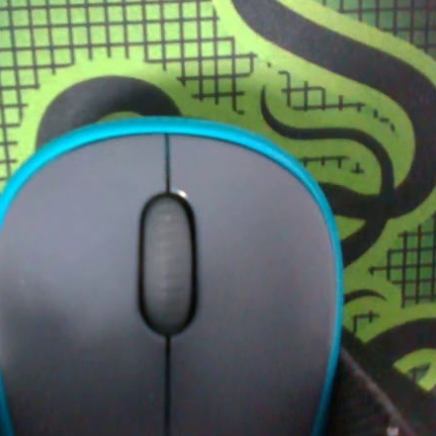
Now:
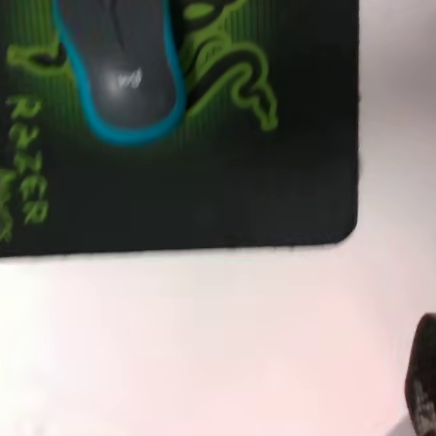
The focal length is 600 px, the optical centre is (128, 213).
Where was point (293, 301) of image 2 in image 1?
out of view
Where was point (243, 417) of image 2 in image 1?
out of view
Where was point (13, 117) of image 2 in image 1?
out of view
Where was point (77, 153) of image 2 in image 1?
out of view
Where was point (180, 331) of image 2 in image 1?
out of view
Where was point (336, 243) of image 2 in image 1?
out of view
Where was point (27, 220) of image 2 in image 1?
out of view
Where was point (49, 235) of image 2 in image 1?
out of view
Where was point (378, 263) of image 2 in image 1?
out of view
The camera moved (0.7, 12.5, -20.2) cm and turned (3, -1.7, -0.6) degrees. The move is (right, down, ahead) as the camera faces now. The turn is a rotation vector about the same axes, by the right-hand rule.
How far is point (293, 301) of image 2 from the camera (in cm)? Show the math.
In image 1: out of view, so can't triangulate
Depth by eye ≈ 36.2 cm
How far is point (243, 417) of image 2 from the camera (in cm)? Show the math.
In image 1: out of view, so can't triangulate
Depth by eye ≈ 37.1 cm
